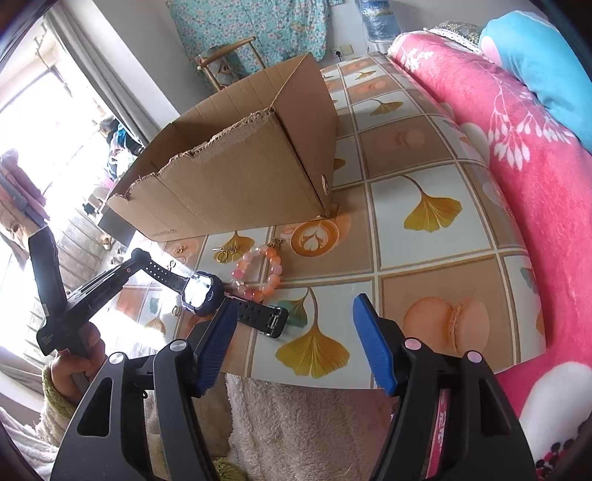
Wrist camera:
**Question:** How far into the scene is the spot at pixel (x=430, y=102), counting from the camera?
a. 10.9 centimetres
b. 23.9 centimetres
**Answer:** b. 23.9 centimetres

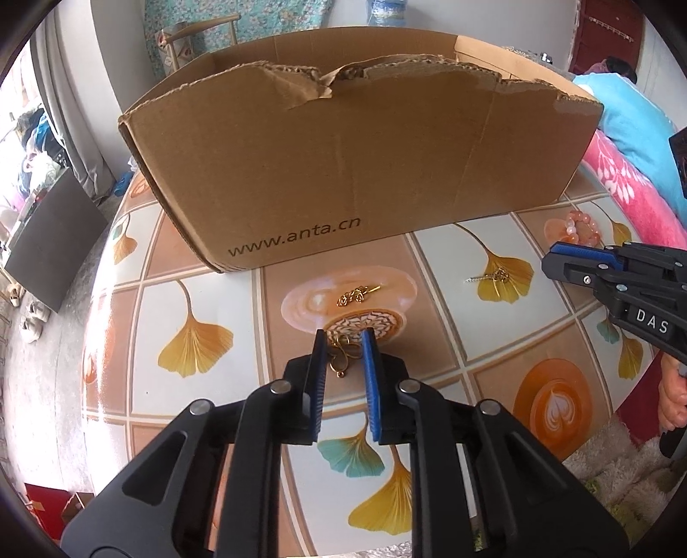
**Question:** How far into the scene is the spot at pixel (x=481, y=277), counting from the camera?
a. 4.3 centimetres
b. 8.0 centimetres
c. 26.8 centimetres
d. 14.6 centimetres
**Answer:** d. 14.6 centimetres

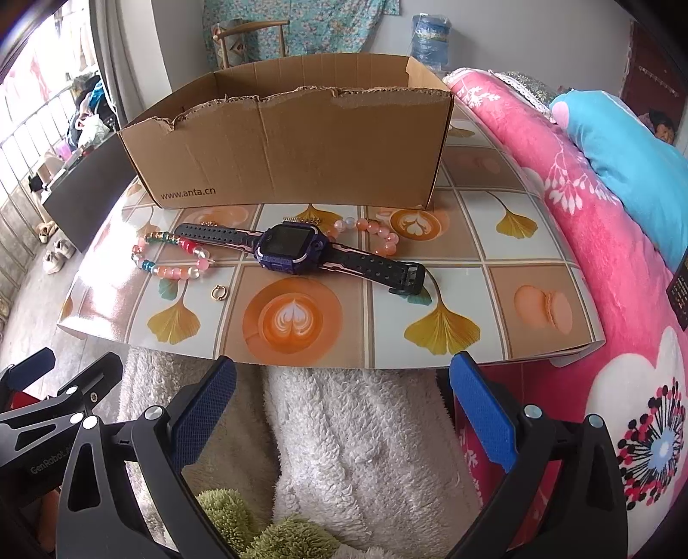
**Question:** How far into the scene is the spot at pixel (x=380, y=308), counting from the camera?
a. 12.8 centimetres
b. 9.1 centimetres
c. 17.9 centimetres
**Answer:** c. 17.9 centimetres

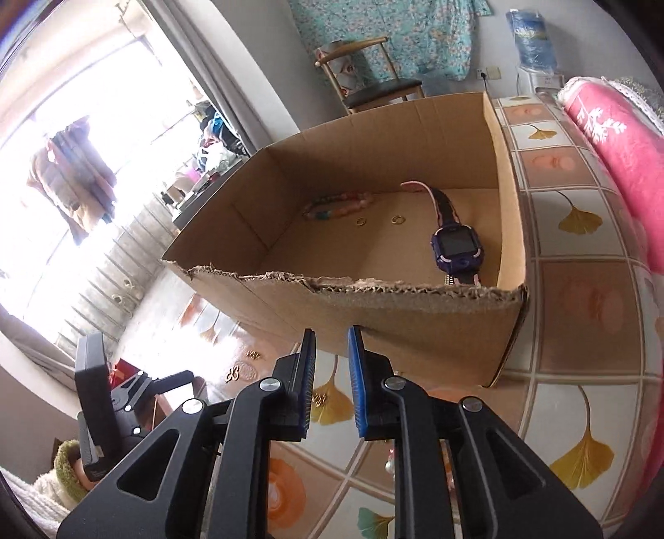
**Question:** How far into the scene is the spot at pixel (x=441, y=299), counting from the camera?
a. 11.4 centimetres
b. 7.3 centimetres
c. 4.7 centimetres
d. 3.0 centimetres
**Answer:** b. 7.3 centimetres

